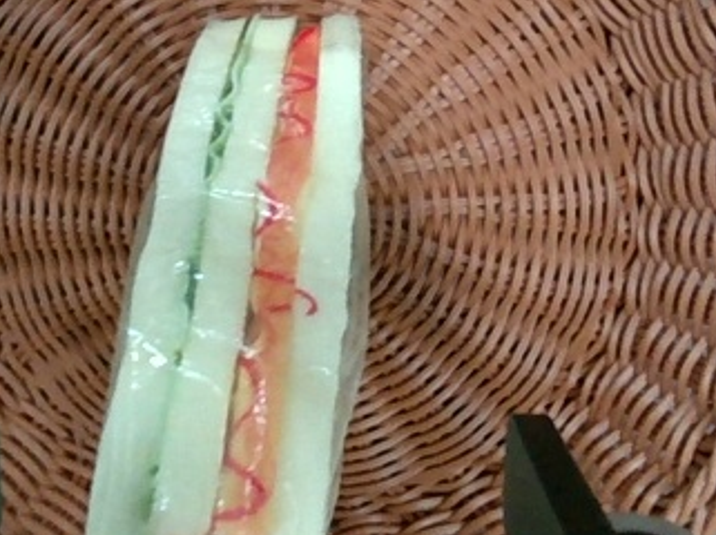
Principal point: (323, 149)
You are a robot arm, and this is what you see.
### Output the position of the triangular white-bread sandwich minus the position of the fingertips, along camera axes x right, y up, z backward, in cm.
(-0.6, 1.0, -2.6)

